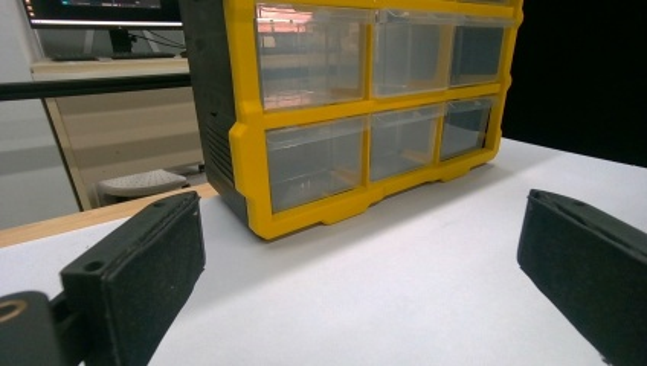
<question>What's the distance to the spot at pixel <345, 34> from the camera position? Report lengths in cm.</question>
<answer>29.7 cm.</answer>
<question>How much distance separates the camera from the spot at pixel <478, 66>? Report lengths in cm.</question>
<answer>42.7 cm.</answer>
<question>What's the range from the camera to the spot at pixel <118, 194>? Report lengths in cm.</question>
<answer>123.0 cm.</answer>
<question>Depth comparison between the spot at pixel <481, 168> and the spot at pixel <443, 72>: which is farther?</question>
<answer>The spot at pixel <481, 168>.</answer>
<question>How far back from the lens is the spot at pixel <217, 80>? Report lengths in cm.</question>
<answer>28.9 cm.</answer>
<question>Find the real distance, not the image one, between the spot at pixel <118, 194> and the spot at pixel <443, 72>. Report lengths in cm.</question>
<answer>125.2 cm.</answer>
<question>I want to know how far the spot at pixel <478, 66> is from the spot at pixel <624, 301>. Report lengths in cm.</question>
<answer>42.6 cm.</answer>
